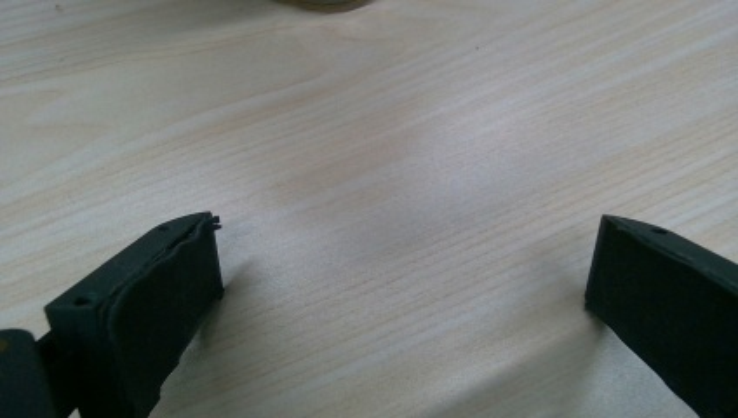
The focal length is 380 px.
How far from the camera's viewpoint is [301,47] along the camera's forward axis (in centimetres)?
13.7

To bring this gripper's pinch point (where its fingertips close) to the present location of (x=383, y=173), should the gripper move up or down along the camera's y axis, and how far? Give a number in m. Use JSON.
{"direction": "up", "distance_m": 0.018}

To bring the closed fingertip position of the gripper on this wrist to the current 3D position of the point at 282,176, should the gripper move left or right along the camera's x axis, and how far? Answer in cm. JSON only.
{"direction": "left", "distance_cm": 3.6}

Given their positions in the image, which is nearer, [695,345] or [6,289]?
[695,345]

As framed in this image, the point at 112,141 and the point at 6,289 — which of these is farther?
the point at 112,141

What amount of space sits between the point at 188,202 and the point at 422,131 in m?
0.075

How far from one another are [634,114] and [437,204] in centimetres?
7.6

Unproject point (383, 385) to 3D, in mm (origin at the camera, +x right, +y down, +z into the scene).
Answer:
(3, 43, 91)

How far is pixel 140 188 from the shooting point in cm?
11.4

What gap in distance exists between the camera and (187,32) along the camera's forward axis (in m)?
0.141

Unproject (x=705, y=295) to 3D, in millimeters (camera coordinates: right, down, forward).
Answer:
(54, 14, 61)

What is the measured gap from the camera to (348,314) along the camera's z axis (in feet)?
0.322

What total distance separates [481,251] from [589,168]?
45mm

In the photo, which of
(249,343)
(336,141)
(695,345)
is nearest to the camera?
(695,345)

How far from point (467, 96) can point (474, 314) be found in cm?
7.2

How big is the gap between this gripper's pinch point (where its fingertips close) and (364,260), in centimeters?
1.6

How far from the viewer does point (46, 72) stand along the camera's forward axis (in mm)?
133

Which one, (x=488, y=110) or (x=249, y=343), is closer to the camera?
(x=249, y=343)

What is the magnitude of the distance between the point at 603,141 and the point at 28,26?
0.210m

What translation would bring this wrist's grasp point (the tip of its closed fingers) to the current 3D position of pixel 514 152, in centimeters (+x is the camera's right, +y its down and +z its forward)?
(3.6, -2.5, 0.5)

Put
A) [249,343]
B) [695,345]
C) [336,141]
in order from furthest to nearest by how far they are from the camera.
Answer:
[336,141] → [249,343] → [695,345]

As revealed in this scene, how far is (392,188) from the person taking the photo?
0.371ft

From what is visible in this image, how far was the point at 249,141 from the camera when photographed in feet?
0.394

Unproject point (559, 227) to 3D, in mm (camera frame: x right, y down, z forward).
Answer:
(55, 5, 108)

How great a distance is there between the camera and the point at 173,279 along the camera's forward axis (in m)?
0.071

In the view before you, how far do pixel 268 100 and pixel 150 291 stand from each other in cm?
8.1

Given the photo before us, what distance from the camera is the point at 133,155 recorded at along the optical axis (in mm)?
118
